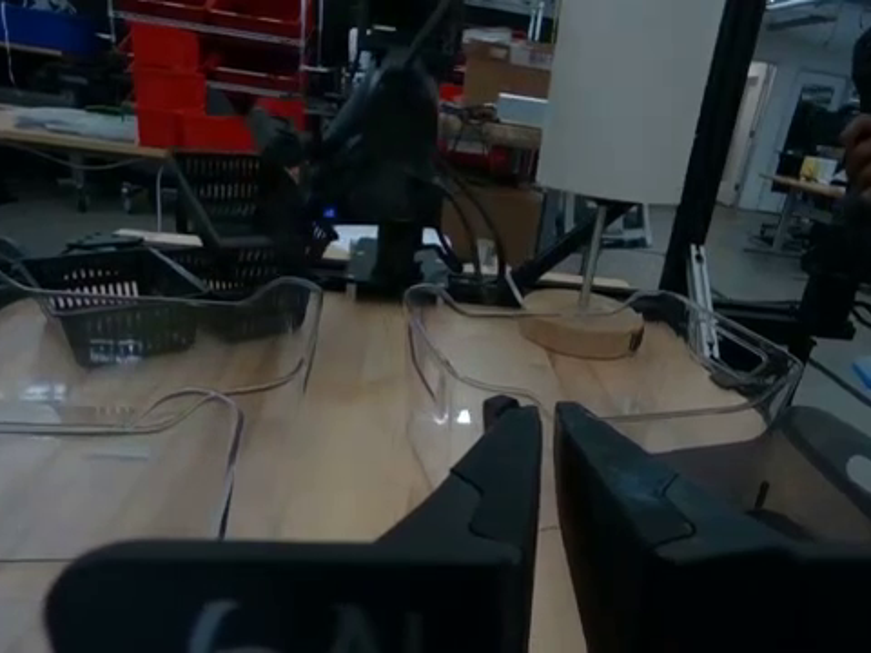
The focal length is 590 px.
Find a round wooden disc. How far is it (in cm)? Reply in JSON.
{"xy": [599, 336], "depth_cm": 64.0}
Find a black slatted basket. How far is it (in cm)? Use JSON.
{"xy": [120, 329], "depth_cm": 52.2}
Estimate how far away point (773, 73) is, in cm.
445.2
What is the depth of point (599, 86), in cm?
57.2
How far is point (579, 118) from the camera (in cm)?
58.7
